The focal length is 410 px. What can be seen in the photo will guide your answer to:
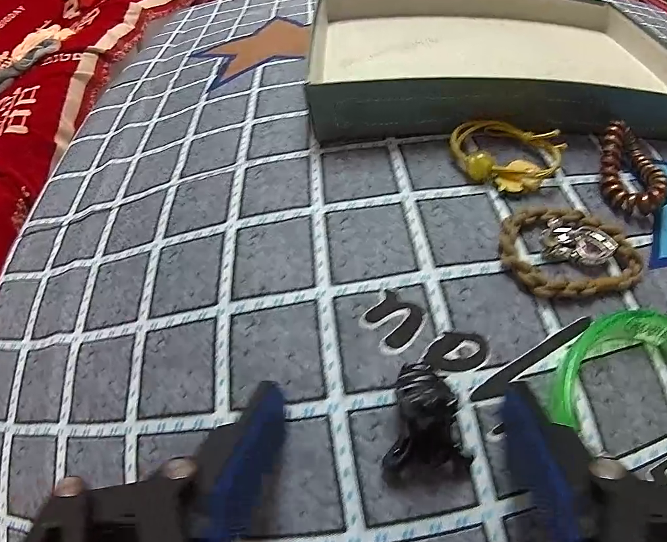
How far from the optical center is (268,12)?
0.378m

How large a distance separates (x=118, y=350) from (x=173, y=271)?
0.042 m

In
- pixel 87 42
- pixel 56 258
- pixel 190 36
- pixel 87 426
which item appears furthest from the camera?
pixel 87 42

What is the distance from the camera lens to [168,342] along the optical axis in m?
0.149

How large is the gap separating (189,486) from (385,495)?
2.35 inches

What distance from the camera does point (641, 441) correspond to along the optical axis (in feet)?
0.319

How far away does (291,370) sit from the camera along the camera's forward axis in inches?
5.30

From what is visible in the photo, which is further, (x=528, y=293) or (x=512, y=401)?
(x=528, y=293)

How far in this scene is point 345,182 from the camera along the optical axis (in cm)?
18.7

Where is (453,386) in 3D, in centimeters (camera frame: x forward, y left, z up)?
(12.3, -3.8, -3.7)

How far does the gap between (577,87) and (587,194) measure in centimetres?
6.0

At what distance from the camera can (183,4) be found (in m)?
1.512

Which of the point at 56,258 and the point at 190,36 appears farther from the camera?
the point at 190,36

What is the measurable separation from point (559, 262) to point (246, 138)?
6.90 inches

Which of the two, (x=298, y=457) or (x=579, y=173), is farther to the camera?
(x=579, y=173)

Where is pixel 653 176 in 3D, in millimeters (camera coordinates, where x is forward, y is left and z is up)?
(150, -154, 49)

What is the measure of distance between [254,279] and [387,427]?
77 mm

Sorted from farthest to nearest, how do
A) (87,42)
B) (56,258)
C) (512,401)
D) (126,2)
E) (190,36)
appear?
(126,2), (87,42), (190,36), (56,258), (512,401)

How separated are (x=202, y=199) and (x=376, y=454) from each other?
145 mm

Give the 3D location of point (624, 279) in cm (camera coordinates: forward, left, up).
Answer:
(13.0, -11.3, -0.3)

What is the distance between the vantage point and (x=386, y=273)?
0.500 ft

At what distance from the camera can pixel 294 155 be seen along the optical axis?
0.204 metres

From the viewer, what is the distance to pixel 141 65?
335 mm
